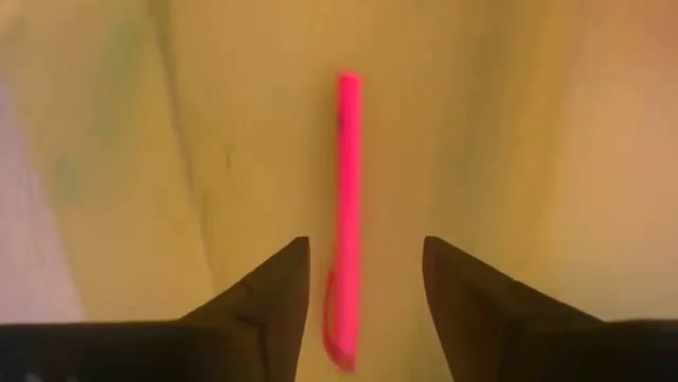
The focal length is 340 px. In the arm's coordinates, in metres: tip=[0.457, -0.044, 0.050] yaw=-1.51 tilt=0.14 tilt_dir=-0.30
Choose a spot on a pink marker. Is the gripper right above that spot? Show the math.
Pink marker: at (348, 202)
Spot straight below the gripper: (354, 210)
Offset right in the image ≈ -0.003 m
Offset up in the image ≈ 0.004 m
Image right, in the arm's axes = (cos(yaw), sin(yaw)) = (cos(-1.51), sin(-1.51)) = (0.061, -0.998)
Image up, in the arm's axes = (-sin(yaw), cos(yaw)) = (0.998, 0.061)
Move = offset right × image right + offset up × image up = -0.003 × (0.061, -0.998) + 0.004 × (0.998, 0.061) = (0.004, 0.003) m
Target = tip + move = (0.457, -0.044) + (0.004, 0.003) = (0.461, -0.041) m
Length of the move = √(0.004² + 0.003²) = 0.005 m
Lined up (within 0.02 m)? 0.005 < 0.02, so yes
